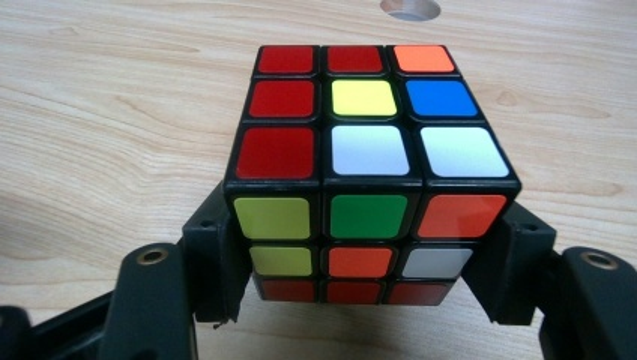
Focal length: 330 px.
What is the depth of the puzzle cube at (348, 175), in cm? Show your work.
Real span ≈ 5.2 cm
Endpoints: (226, 175), (516, 175)
Apparent span = 516 - 226 = 290 px
Depth = focal length · real span / apparent span = 330 · 5.2 / 290 = 5.9 cm
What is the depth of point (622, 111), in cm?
19.2
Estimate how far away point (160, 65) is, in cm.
21.1
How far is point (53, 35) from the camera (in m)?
0.23
